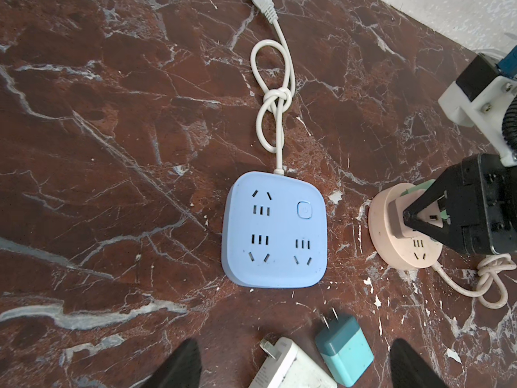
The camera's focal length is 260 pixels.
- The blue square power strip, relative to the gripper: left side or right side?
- left
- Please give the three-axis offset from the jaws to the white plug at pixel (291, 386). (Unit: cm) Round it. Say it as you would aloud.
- left: zero centimetres / down: thirteen centimetres / forward: seven centimetres
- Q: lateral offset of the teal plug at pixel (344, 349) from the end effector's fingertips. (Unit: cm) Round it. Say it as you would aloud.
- right: five centimetres
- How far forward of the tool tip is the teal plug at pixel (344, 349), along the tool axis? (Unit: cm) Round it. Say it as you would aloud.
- ten centimetres
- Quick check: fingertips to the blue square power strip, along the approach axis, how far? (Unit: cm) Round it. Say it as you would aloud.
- fourteen centimetres
